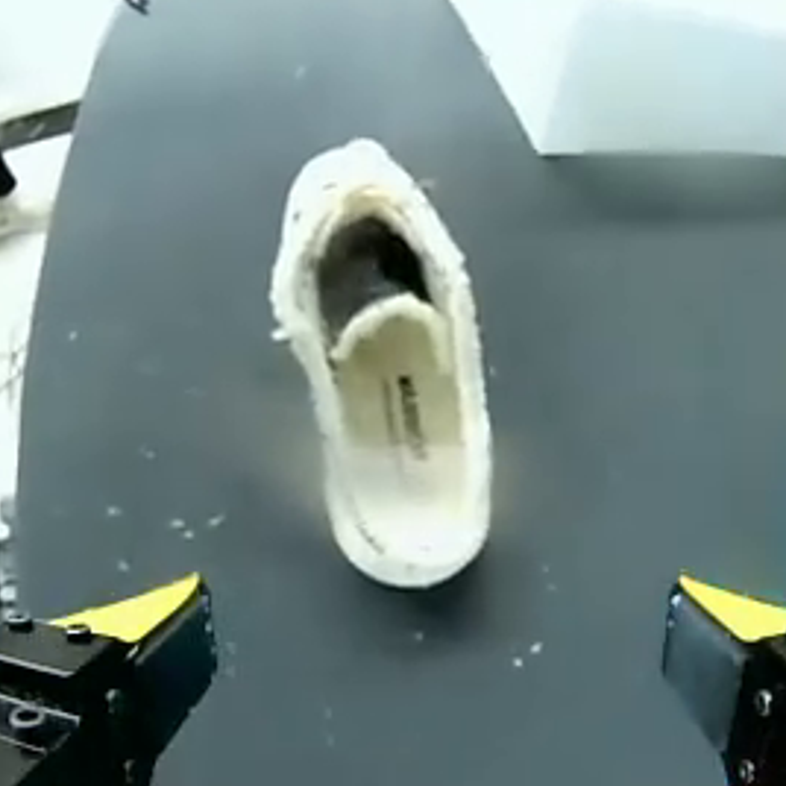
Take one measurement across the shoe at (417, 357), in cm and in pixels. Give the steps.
Real span: about 7.6 cm
Edges: (310, 384), (478, 342)
Span in pixels = sqrt((478 - 310)^2 + (384 - 342)^2) = 173 px
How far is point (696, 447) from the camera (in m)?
0.350
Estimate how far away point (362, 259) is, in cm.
29.8
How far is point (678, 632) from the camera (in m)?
0.098
